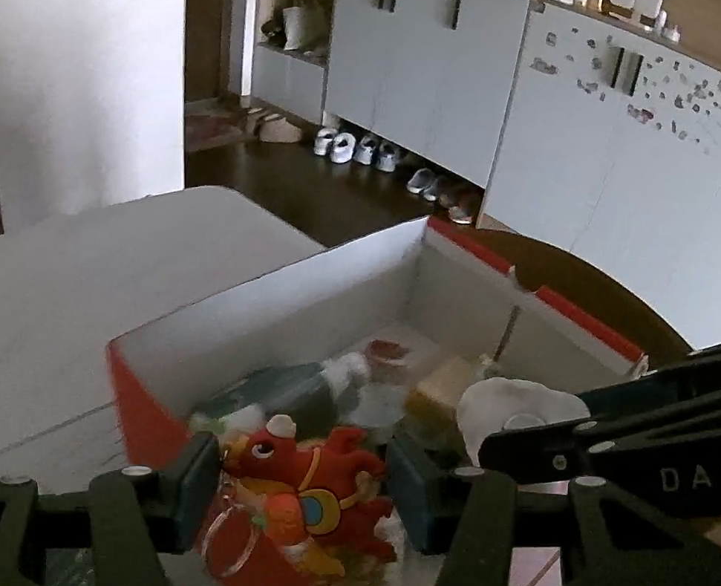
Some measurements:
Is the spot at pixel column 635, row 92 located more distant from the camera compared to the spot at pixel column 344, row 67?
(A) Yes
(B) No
(B) No
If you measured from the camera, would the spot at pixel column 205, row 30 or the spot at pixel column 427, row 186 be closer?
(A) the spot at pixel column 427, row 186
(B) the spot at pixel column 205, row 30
(A) the spot at pixel column 427, row 186
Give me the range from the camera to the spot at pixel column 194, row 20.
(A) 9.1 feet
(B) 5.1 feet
(A) 9.1 feet
